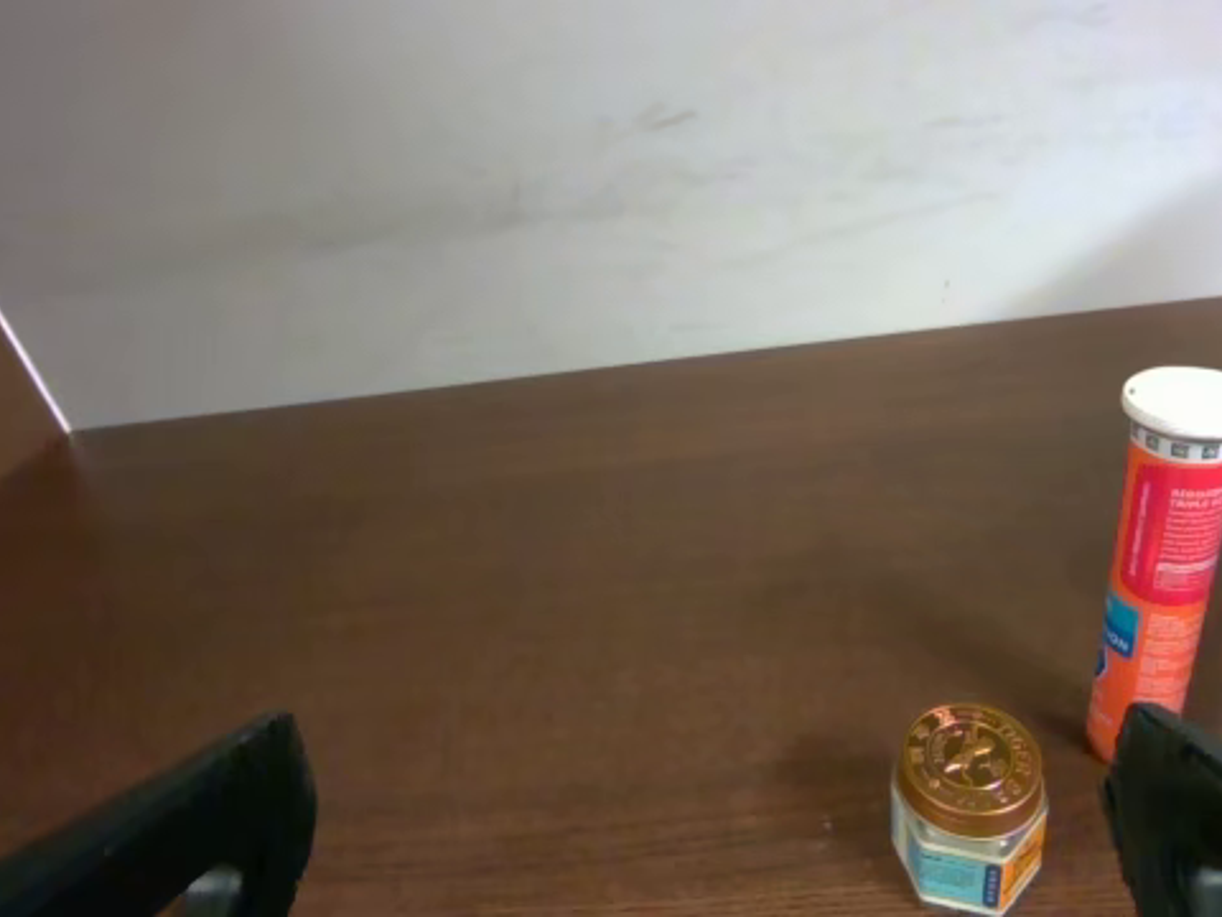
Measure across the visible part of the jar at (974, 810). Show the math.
Actual span ≈ 4.2 cm
Edges: (892, 810), (1047, 810)
Span in the image = 1047 − 892 = 155 px
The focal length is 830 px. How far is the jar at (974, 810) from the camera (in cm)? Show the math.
Distance from the camera = focal length × actual span / span in the image = 830 × 4.2 / 155 = 22.5 cm
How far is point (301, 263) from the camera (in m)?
0.613
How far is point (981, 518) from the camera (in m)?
0.411
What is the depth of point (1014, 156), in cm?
56.7
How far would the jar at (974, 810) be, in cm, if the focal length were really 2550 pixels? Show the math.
Distance from the camera = focal length × actual span / span in the image = 2550 × 4.2 / 155 = 69.1 cm
